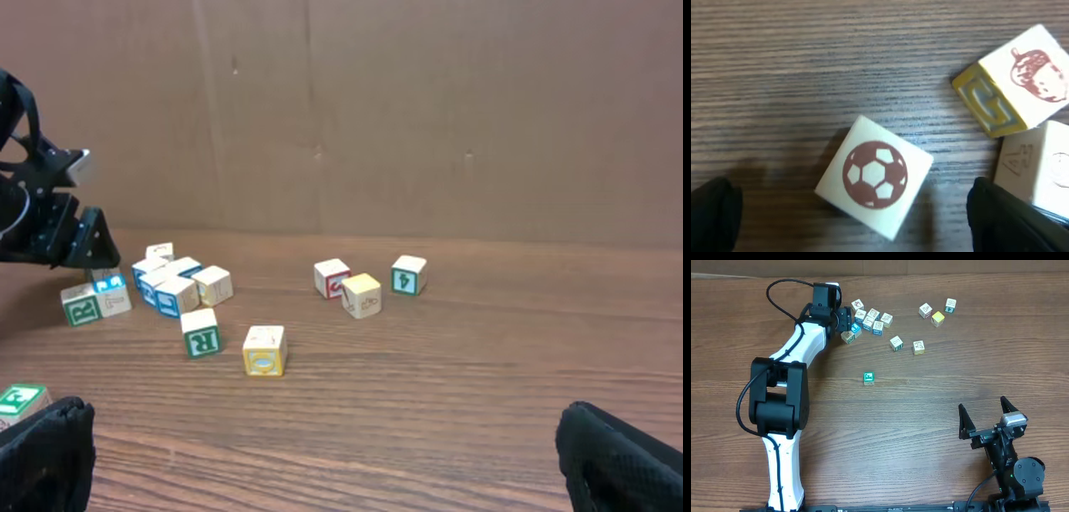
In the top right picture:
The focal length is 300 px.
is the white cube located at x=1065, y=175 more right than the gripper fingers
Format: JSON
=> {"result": true}
